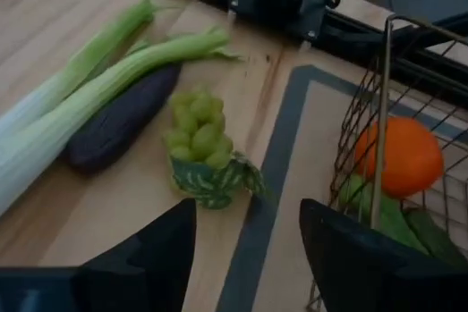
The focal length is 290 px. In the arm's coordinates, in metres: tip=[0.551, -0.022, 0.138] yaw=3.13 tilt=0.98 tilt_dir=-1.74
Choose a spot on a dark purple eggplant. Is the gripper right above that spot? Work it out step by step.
Dark purple eggplant: at (101, 141)
Spot straight below the gripper: (199, 289)
Gap right in the picture ≈ -0.089 m
Gap up in the picture ≈ 0.100 m
Picture right, in the arm's axes = (cos(yaw), sin(yaw)) = (cos(3.13), sin(3.13)) = (-1.000, 0.012)
Picture up, in the arm's axes = (-sin(yaw), cos(yaw)) = (-0.012, -1.000)
Move = gap right × picture right + gap up × picture up = -0.089 × (-1.000, 0.012) + 0.100 × (-0.012, -1.000) = (0.088, -0.101) m
New position = tip + move = (0.551, -0.022) + (0.088, -0.101) = (0.639, -0.123) m
Distance to move = √(0.088² + (-0.101)²) = 0.134 m
Lined up (within 0.02 m)? 0.134 ≥ 0.02, so no
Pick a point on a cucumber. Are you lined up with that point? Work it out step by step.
Cucumber: at (433, 237)
Spot straight below the gripper: (199, 289)
Gap right in the picture ≈ 0.197 m
Gap up in the picture ≈ 0.043 m
Picture right, in the arm's axes = (cos(yaw), sin(yaw)) = (cos(3.13), sin(3.13)) = (-1.000, 0.012)
Picture up, in the arm's axes = (-sin(yaw), cos(yaw)) = (-0.012, -1.000)
Move = gap right × picture right + gap up × picture up = 0.197 × (-1.000, 0.012) + 0.043 × (-0.012, -1.000) = (-0.198, -0.041) m
New position = tip + move = (0.551, -0.022) + (-0.198, -0.041) = (0.353, -0.063) m
Distance to move = √((-0.198)² + (-0.041)²) = 0.202 m
Lined up (within 0.02 m)? 0.202 ≥ 0.02, so no
